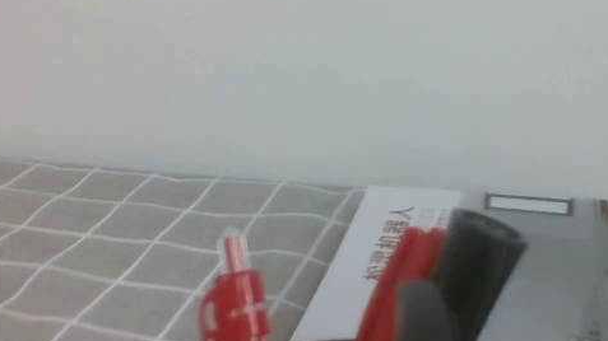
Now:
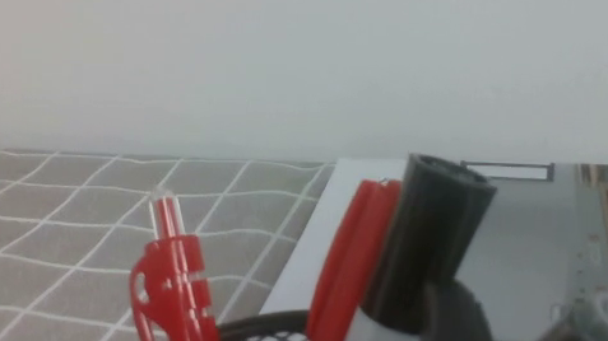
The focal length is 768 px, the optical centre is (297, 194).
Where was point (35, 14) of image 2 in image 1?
[82, 38]
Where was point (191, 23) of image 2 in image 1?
[230, 52]
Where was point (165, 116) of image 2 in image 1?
[201, 138]
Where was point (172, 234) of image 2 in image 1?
[238, 269]
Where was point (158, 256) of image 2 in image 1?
[226, 288]
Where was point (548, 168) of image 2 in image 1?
[568, 203]
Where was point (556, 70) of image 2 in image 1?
[577, 109]
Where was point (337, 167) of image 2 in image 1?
[366, 194]
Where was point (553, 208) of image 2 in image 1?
[572, 242]
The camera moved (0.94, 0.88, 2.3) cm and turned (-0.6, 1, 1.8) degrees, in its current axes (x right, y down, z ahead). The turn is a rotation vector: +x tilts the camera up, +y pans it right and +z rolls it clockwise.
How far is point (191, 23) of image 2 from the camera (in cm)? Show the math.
Match in image 1: (230, 52)
Lens distortion: small
With the camera's turn undone = (230, 52) rotated by (0.6, -1, -1.8) degrees = (212, 46)
Disparity in y = 46 - 23 = 23 px
Pixels from centre = 46 - 194 = -148 px
Depth = (focal length * move down - pixels from centre * move ahead) / disparity = (768 * 0.88 - (-148) * 2.3) / 23 = (675.84 - (-340.4)) / 23 = 1016.24 / 23 = 44.2 cm
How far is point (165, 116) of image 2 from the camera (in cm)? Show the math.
Match in image 1: (201, 138)
Lens distortion: small
With the camera's turn undone = (201, 138) rotated by (0.6, -1, -1.8) degrees = (185, 133)
Disparity in x = 185 - 165 = 20 px
Pixels from centre = 185 - 297 = -112 px
Depth = (focal length * move right - pixels from centre * move ahead) / disparity = (768 * 0.94 - (-112) * 2.3) / 20 = (721.92 - (-257.6)) / 20 = 979.52 / 20 = 49.0 cm
